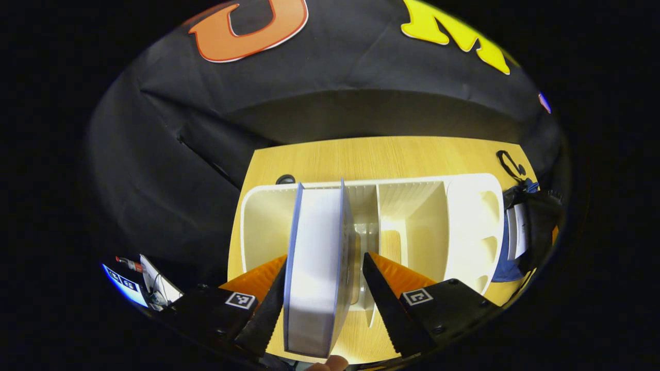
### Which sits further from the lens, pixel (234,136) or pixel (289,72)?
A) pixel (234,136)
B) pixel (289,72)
A)

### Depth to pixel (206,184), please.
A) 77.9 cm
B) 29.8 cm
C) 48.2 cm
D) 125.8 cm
C)

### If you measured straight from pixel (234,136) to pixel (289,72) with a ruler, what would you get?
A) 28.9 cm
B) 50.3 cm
A)

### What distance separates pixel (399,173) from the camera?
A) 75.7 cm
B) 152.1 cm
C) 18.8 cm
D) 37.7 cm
D)

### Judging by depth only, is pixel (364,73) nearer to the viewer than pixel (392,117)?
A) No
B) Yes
B)

